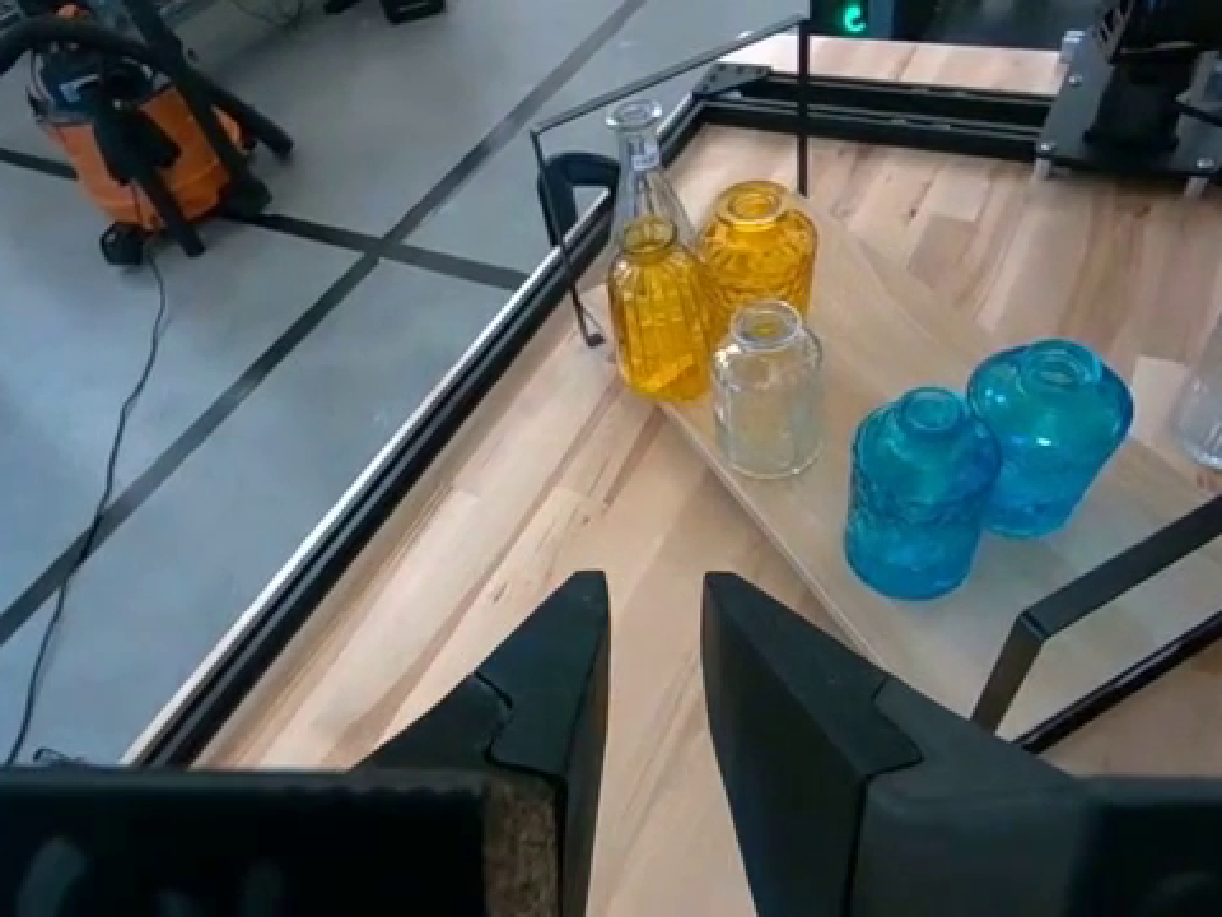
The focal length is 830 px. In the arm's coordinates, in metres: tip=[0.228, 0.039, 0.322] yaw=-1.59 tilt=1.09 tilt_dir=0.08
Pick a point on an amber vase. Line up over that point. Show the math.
Amber vase: at (754, 245)
Where the gripper would land: below the picture
Offset right in the picture ≈ 0.052 m
Offset up in the picture ≈ 0.356 m
Picture right, in the arm's axes = (cos(yaw), sin(yaw)) = (cos(-1.59), sin(-1.59)) = (-0.019, -1.000)
Picture up, in the arm's axes = (-sin(yaw), cos(yaw)) = (1.000, -0.019)
Move = offset right · picture right + offset up · picture up = 0.052 · (-0.019, -1.000) + 0.356 · (1.000, -0.019) = (0.355, -0.059) m
New position = tip + move = (0.228, 0.039) + (0.355, -0.059) = (0.583, -0.020) m
Distance to move = √(0.355² + (-0.059)²) = 0.360 m
Lined up before the move (within 0.02 m)? 0.360 ≥ 0.02, so no
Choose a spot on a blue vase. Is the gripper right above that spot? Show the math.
Blue vase: at (925, 447)
Where the gripper would land: below the picture
Offset right in the picture ≈ 0.102 m
Offset up in the picture ≈ 0.181 m
Picture right, in the arm's axes = (cos(yaw), sin(yaw)) = (cos(-1.59), sin(-1.59)) = (-0.019, -1.000)
Picture up, in the arm's axes = (-sin(yaw), cos(yaw)) = (1.000, -0.019)
Move = offset right · picture right + offset up · picture up = 0.102 · (-0.019, -1.000) + 0.181 · (1.000, -0.019) = (0.179, -0.105) m
New position = tip + move = (0.228, 0.039) + (0.179, -0.105) = (0.407, -0.066) m
Distance to move = √(0.179² + (-0.105)²) = 0.208 m
Lined up (within 0.02 m)? 0.208 ≥ 0.02, so no
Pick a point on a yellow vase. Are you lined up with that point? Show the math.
Yellow vase: at (660, 284)
Where the gripper would land: below the picture
Offset right in the picture ≈ -0.004 m
Offset up in the picture ≈ 0.334 m
Picture right, in the arm's axes = (cos(yaw), sin(yaw)) = (cos(-1.59), sin(-1.59)) = (-0.019, -1.000)
Picture up, in the arm's axes = (-sin(yaw), cos(yaw)) = (1.000, -0.019)
Move = offset right · picture right + offset up · picture up = -0.004 · (-0.019, -1.000) + 0.334 · (1.000, -0.019) = (0.334, -0.002) m
New position = tip + move = (0.228, 0.039) + (0.334, -0.002) = (0.562, 0.037) m
Distance to move = √(0.334² + (-0.002)²) = 0.334 m
Lined up (within 0.02 m)? 0.334 ≥ 0.02, so no
